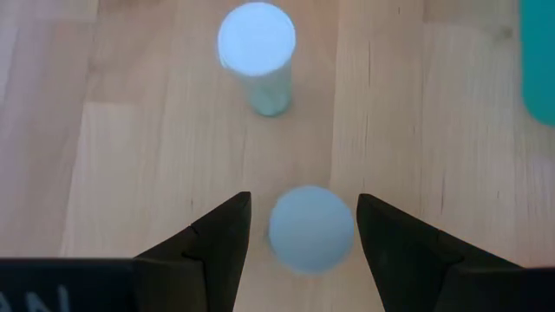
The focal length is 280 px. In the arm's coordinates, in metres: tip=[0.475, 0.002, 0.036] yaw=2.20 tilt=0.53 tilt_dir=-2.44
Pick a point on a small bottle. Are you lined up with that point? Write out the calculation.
Small bottle: pixel (310, 229)
Spot straight below the gripper: (305, 207)
Offset right in the image ≈ 0.000 m
Offset up in the image ≈ -0.007 m
Image right, in the arm's axes = (cos(yaw), sin(yaw)) = (cos(2.20), sin(2.20)) = (-0.589, 0.808)
Image up, in the arm's axes = (-sin(yaw), cos(yaw)) = (-0.808, -0.589)
Move = offset right · image right + offset up · image up = 0.000 · (-0.589, 0.808) + (-0.007) · (-0.808, -0.589) = (0.006, 0.004) m
Goal = tip + move = (0.475, 0.002) + (0.006, 0.004) = (0.481, 0.006) m
Distance to move = √(0.006² + 0.004²) = 0.007 m
Lined up (within 0.02 m)? 0.007 < 0.02, so yes
